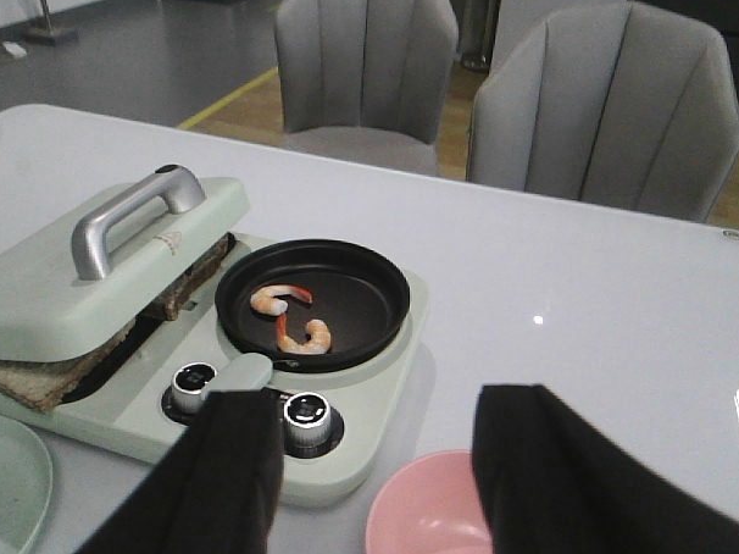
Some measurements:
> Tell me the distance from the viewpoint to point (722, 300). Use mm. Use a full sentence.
The distance between the lens and point (722, 300) is 650 millimeters.
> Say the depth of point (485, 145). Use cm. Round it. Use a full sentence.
The distance from the camera to point (485, 145) is 119 centimeters.
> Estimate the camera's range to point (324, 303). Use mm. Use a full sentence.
Seen from the camera, point (324, 303) lies at a depth of 530 millimeters.
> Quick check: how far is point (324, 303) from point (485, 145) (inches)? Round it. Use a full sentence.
A string stretched from point (324, 303) to point (485, 145) would measure 30 inches.
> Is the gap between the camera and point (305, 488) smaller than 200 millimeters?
no
